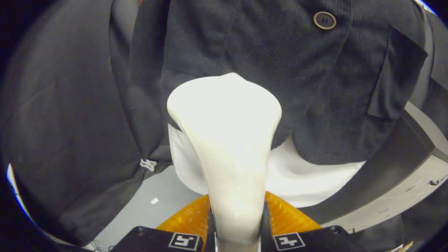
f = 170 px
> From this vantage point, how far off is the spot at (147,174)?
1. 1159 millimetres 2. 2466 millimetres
1.
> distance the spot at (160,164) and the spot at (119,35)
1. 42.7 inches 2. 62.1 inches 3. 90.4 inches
1.
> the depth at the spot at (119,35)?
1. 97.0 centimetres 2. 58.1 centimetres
2.
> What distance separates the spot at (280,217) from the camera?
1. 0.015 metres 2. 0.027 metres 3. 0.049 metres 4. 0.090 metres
4.
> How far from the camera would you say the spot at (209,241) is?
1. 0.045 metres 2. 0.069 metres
2.
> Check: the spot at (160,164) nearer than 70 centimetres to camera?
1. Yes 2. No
2.
